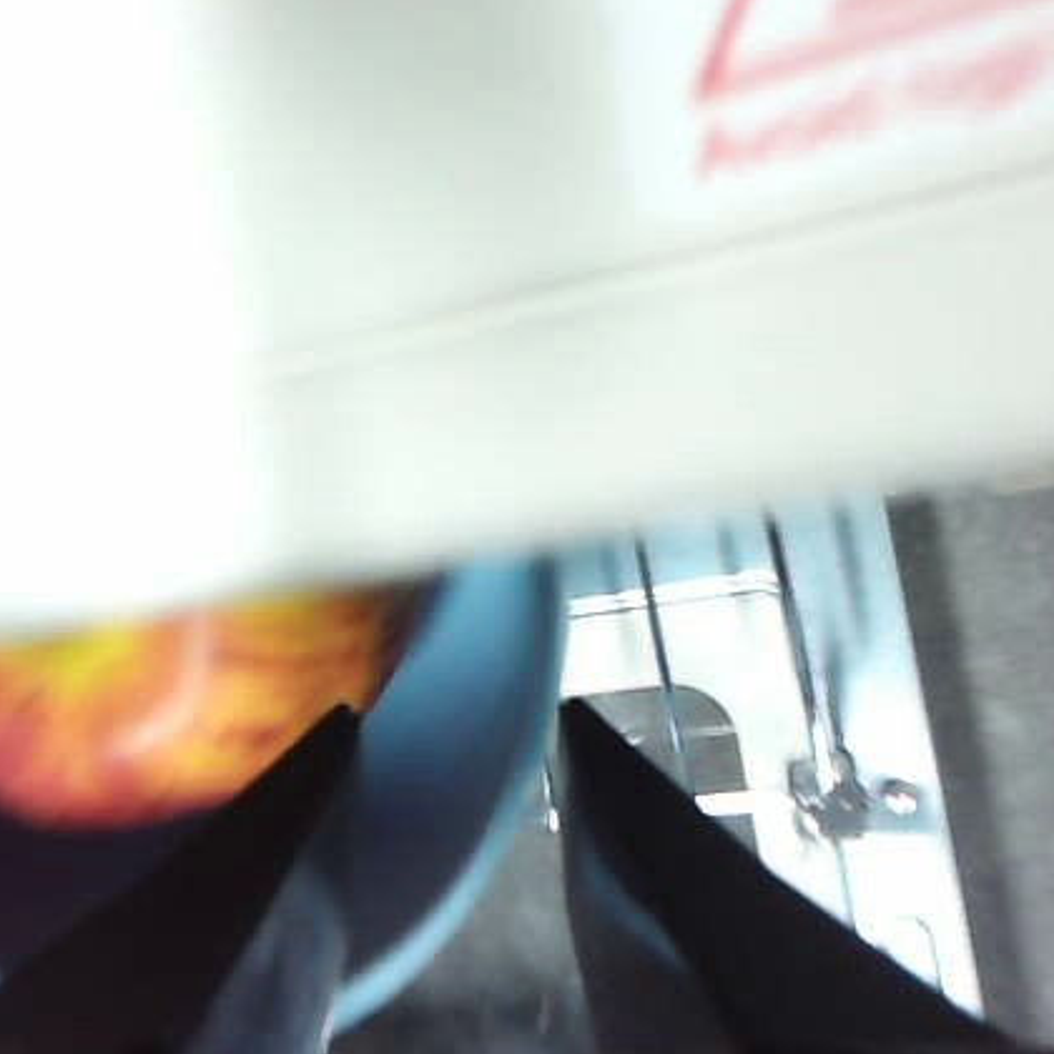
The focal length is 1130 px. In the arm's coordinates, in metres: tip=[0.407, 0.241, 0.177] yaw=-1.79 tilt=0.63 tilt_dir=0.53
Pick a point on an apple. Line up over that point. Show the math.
Apple: pixel (124, 723)
Where the gripper would land: (689, 665)
Error right in the picture ≈ -0.041 m
Error up in the picture ≈ -0.001 m
Picture right, in the arm's axes = (cos(yaw), sin(yaw)) = (cos(-1.79), sin(-1.79)) = (-0.217, -0.976)
Picture up, in the arm's axes = (-sin(yaw), cos(yaw)) = (0.976, -0.217)
Move = error right · picture right + error up · picture up = -0.041 · (-0.217, -0.976) + (-0.001) · (0.976, -0.217) = (0.008, 0.040) m
New position = tip + move = (0.407, 0.241) + (0.008, 0.040) = (0.415, 0.281) m
Distance to move = √(0.008² + 0.040²) = 0.041 m
Lined up already (within 0.02 m)? 0.041 ≥ 0.02, so no
